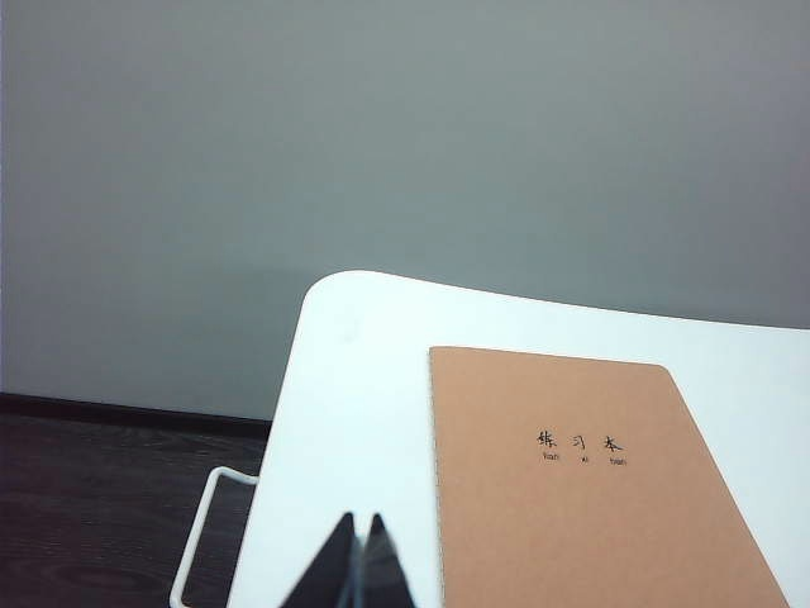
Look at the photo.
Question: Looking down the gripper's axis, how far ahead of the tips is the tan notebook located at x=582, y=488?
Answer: 18.1 centimetres.

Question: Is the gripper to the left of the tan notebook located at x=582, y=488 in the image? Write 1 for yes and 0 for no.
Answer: 1

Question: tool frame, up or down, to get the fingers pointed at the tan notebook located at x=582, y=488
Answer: Down.

